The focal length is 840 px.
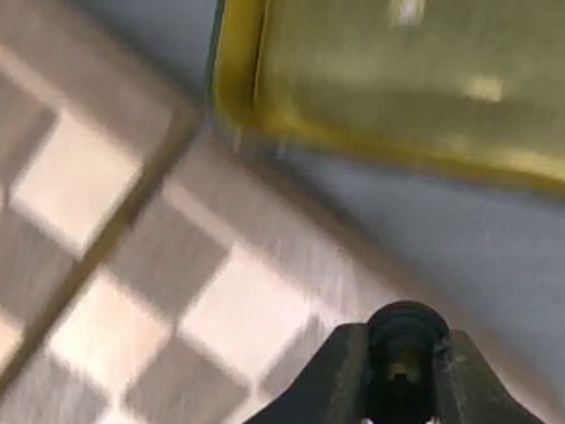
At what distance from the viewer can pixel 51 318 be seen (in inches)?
10.42

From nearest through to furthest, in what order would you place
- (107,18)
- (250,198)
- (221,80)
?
(221,80) < (250,198) < (107,18)

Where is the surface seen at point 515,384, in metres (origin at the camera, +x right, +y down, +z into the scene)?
(0.071, 0.052, 0.245)

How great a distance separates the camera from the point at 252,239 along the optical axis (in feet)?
0.817

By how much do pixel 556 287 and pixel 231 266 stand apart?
0.102 m

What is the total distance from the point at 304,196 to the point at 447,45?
0.210 feet

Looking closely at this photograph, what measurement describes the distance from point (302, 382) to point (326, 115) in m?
0.158

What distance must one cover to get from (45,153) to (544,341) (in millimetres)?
163

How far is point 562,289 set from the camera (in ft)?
0.845

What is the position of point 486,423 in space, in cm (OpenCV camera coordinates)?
(2.4, 2.4, 9.4)

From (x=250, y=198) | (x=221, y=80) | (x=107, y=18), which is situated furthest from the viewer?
(x=107, y=18)

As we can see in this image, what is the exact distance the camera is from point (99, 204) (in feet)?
0.837

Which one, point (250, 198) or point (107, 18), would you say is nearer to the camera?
point (250, 198)

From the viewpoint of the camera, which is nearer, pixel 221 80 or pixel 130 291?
pixel 221 80

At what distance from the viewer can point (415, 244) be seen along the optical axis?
0.872ft

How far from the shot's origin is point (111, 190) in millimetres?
254

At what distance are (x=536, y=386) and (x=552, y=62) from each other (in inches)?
3.95

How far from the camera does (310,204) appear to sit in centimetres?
25.9

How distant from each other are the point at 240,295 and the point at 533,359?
9.6cm

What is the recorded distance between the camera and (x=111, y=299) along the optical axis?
260mm

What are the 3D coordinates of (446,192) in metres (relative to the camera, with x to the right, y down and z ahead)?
(0.052, -0.006, 0.261)

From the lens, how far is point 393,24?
0.256 m
